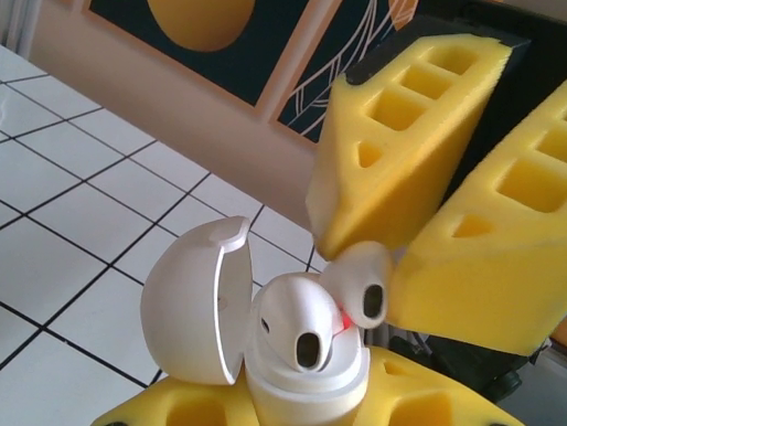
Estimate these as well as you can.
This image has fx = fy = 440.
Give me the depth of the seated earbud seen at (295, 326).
approx. 2.6 inches
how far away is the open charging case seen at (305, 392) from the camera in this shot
approx. 2.6 inches
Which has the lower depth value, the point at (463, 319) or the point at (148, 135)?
the point at (463, 319)
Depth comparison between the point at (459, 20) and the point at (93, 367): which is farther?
the point at (93, 367)
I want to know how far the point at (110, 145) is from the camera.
approx. 24.5 inches
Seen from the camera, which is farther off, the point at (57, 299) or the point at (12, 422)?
the point at (57, 299)
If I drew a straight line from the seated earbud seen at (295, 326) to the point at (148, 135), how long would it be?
approx. 26.9 inches
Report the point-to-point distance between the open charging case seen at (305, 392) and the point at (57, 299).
approx. 14.9 inches
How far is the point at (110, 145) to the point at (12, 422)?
approx. 16.2 inches
